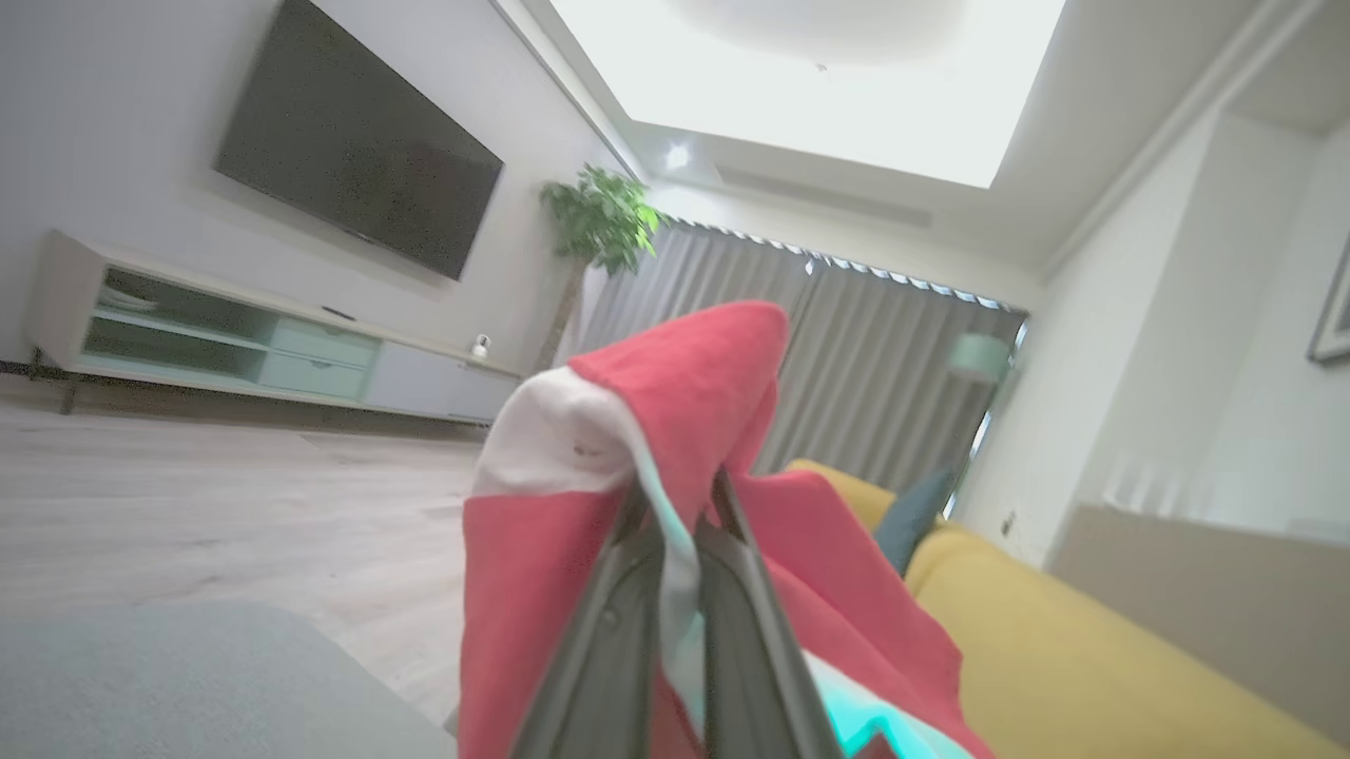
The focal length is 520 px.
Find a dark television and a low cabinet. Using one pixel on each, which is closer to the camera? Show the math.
Dark television: at (359, 179), depth ≈ 223.5 cm
Low cabinet: at (211, 348), depth ≈ 187.1 cm
Compare the depths: 187.1 < 223.5
Closer to the camera: low cabinet
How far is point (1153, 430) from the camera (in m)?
1.452
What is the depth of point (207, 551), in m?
1.182
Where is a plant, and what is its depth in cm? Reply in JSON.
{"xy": [600, 221], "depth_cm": 346.7}
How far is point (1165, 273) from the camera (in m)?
1.495
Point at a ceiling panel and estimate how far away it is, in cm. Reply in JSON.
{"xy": [822, 74], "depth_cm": 230.6}
